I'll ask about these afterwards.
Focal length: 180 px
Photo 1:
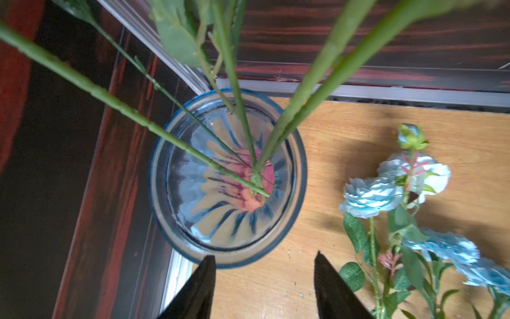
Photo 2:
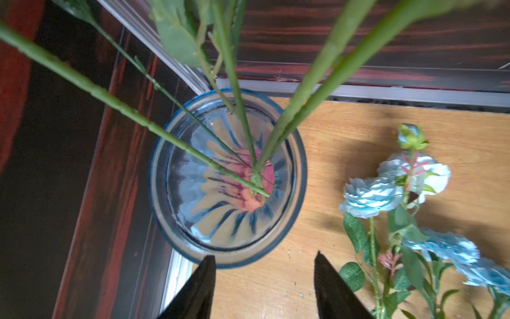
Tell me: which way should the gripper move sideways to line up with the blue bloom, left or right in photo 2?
right
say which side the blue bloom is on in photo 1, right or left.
right
